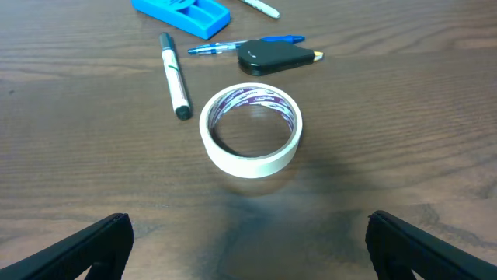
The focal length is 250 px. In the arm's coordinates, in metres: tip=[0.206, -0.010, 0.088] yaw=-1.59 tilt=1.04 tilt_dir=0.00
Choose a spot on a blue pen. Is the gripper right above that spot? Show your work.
Blue pen: pixel (226, 47)
Spot straight below the gripper: (252, 269)
Error right in the picture: about -0.030 m
Error up in the picture: about 0.239 m
Picture right, in the arm's axes = (cos(yaw), sin(yaw)) = (cos(-1.59), sin(-1.59)) = (-0.019, -1.000)
Picture up, in the arm's axes = (-sin(yaw), cos(yaw)) = (1.000, -0.019)
Move = error right * picture right + error up * picture up = -0.030 * (-0.019, -1.000) + 0.239 * (1.000, -0.019) = (0.240, 0.025) m
New position = tip + move = (0.206, -0.010) + (0.240, 0.025) = (0.446, 0.015) m
Length of the move = sqrt(0.240^2 + 0.025^2) = 0.241 m
Lined up (within 0.02 m)? 0.241 >= 0.02, so no
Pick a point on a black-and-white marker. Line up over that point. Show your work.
Black-and-white marker: pixel (174, 75)
Spot straight below the gripper: (252, 269)
Error right in the picture: about -0.082 m
Error up in the picture: about 0.182 m
Picture right, in the arm's axes = (cos(yaw), sin(yaw)) = (cos(-1.59), sin(-1.59)) = (-0.019, -1.000)
Picture up, in the arm's axes = (-sin(yaw), cos(yaw)) = (1.000, -0.019)
Move = error right * picture right + error up * picture up = -0.082 * (-0.019, -1.000) + 0.182 * (1.000, -0.019) = (0.184, 0.079) m
New position = tip + move = (0.206, -0.010) + (0.184, 0.079) = (0.390, 0.069) m
Length of the move = sqrt(0.184^2 + 0.079^2) = 0.200 m
Lined up before moving (within 0.02 m)? 0.200 >= 0.02, so no
